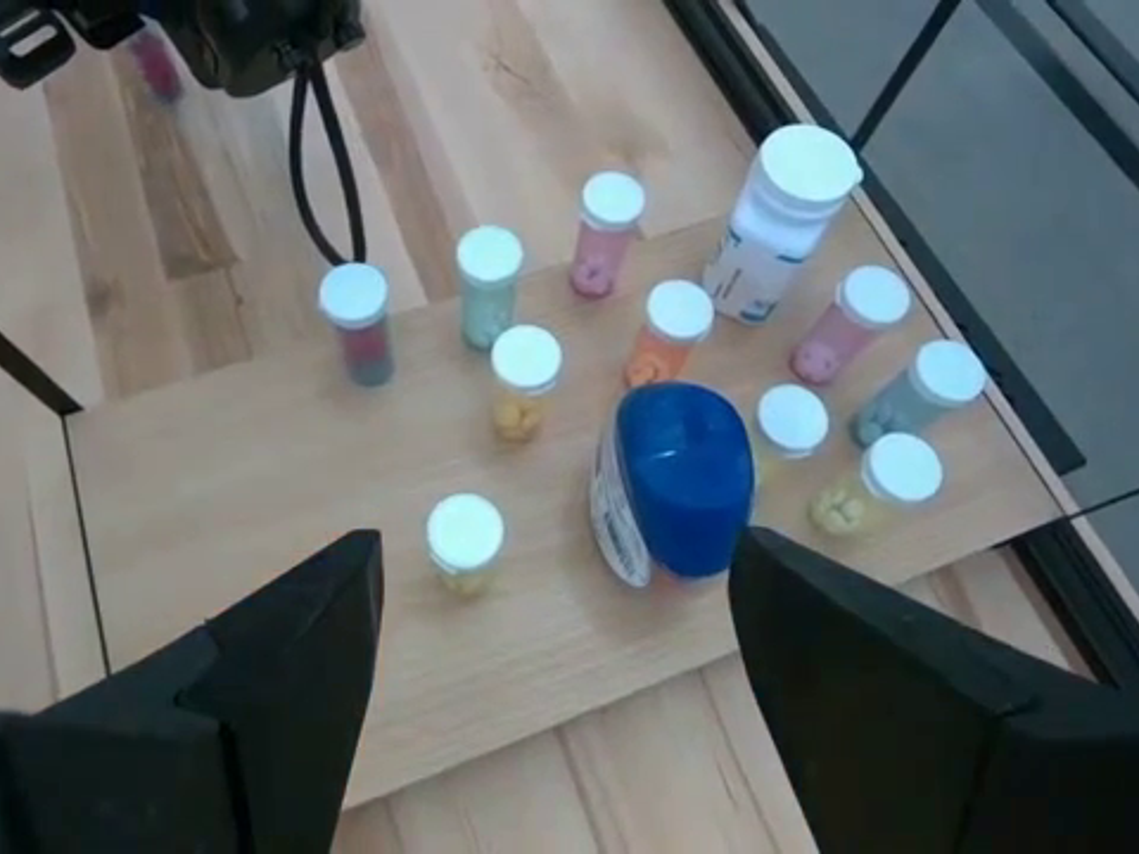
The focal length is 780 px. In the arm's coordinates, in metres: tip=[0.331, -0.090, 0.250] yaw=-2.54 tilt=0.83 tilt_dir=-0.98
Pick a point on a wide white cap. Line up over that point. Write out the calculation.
Wide white cap: at (466, 525)
Where the gripper would land: (509, 728)
Offset right in the image ≈ -0.017 m
Offset up in the image ≈ 0.059 m
Image right, in the arm's axes = (cos(yaw), sin(yaw)) = (cos(-2.54), sin(-2.54)) = (-0.824, -0.566)
Image up, in the arm's axes = (-sin(yaw), cos(yaw)) = (0.566, -0.824)
Move = offset right × image right + offset up × image up = -0.017 × (-0.824, -0.566) + 0.059 × (0.566, -0.824) = (0.047, -0.039) m
New position = tip + move = (0.331, -0.090) + (0.047, -0.039) = (0.378, -0.129) m
Distance to move = √(0.047² + (-0.039)²) = 0.061 m
Lined up already (within 0.02 m)? 0.061 ≥ 0.02, so no
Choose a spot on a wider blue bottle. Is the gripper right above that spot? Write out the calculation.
Wider blue bottle: at (672, 485)
Where the gripper would land: (509, 728)
Offset right in the image ≈ 0.048 m
Offset up in the image ≈ 0.063 m
Image right, in the arm's axes = (cos(yaw), sin(yaw)) = (cos(-2.54), sin(-2.54)) = (-0.824, -0.566)
Image up, in the arm's axes = (-sin(yaw), cos(yaw)) = (0.566, -0.824)
Move = offset right × image right + offset up × image up = 0.048 × (-0.824, -0.566) + 0.063 × (0.566, -0.824) = (-0.004, -0.079) m
New position = tip + move = (0.331, -0.090) + (-0.004, -0.079) = (0.327, -0.169) m
Distance to move = √((-0.004)² + (-0.079)²) = 0.079 m
Lined up (within 0.02 m)? 0.079 ≥ 0.02, so no
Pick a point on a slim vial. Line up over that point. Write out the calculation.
Slim vial: at (354, 288)
Where the gripper would land: (509, 728)
Offset right in the image ≈ -0.062 m
Offset up in the image ≈ 0.154 m
Image right, in the arm's axes = (cos(yaw), sin(yaw)) = (cos(-2.54), sin(-2.54)) = (-0.824, -0.566)
Image up, in the arm's axes = (-sin(yaw), cos(yaw)) = (0.566, -0.824)
Move = offset right × image right + offset up × image up = -0.062 × (-0.824, -0.566) + 0.154 × (0.566, -0.824) = (0.138, -0.092) m
New position = tip + move = (0.331, -0.090) + (0.138, -0.092) = (0.469, -0.182) m
Distance to move = √(0.138² + (-0.092)²) = 0.166 m
Lined up already (within 0.02 m)? 0.166 ≥ 0.02, so no
